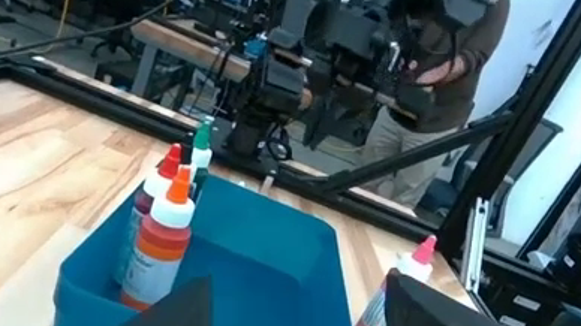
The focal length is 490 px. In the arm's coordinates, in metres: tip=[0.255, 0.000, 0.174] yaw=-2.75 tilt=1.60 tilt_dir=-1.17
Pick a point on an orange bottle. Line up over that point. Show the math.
Orange bottle: at (154, 260)
Spot straight below the gripper: below the image
Offset right in the image ≈ -0.045 m
Offset up in the image ≈ 0.206 m
Image right, in the arm's axes = (cos(yaw), sin(yaw)) = (cos(-2.75), sin(-2.75)) = (-0.924, -0.382)
Image up, in the arm's axes = (-sin(yaw), cos(yaw)) = (0.382, -0.924)
Move = offset right · image right + offset up · image up = -0.045 · (-0.924, -0.382) + 0.206 · (0.382, -0.924) = (0.120, -0.173) m
New position = tip + move = (0.255, 0.000) + (0.120, -0.173) = (0.375, -0.173) m
Length of the move = √(0.120² + (-0.173)²) = 0.211 m
Already lined up (within 0.02 m)? 0.211 ≥ 0.02, so no
